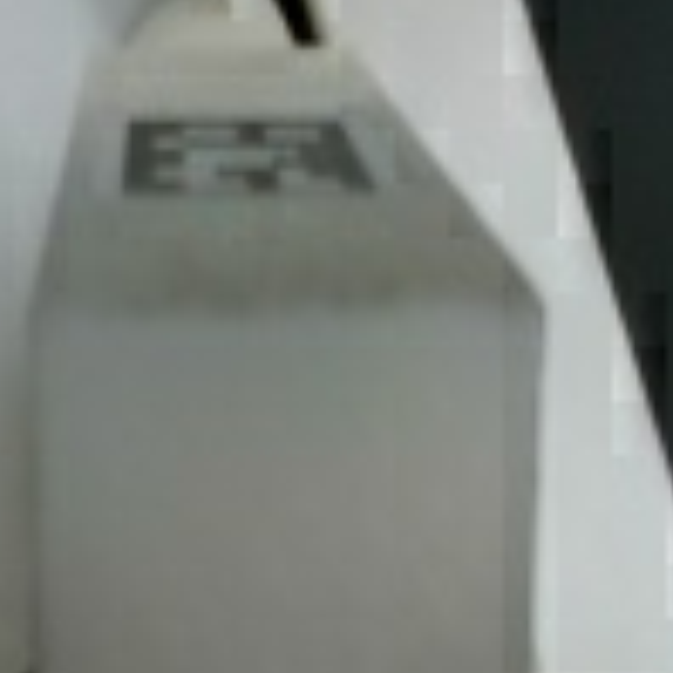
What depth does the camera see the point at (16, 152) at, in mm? roughly 149 millimeters
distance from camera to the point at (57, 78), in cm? roughly 14.8 centimeters
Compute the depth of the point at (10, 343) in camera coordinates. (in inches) roughly 6.1 inches
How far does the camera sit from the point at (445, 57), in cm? roughly 13.0 centimeters
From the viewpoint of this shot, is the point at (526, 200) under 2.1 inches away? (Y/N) N
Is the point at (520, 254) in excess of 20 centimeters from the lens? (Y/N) N
